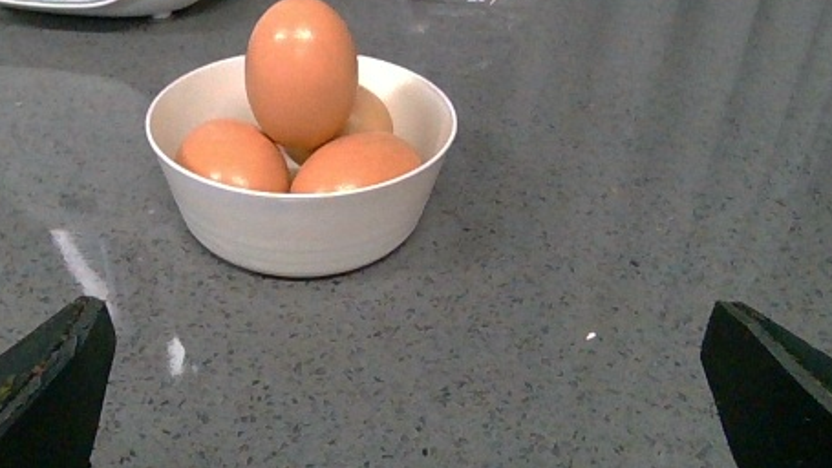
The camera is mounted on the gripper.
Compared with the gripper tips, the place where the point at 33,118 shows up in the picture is higher.
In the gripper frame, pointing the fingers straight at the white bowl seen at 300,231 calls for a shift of 2.0 centimetres to the left and 7.5 centimetres down.
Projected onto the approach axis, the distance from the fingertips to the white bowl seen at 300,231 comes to 12.5 centimetres.
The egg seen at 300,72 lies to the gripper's left.
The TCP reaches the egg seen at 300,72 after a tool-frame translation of 2.1 centimetres to the left, 3.6 centimetres down and 16.8 centimetres forward.
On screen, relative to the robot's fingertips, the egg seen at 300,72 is higher.
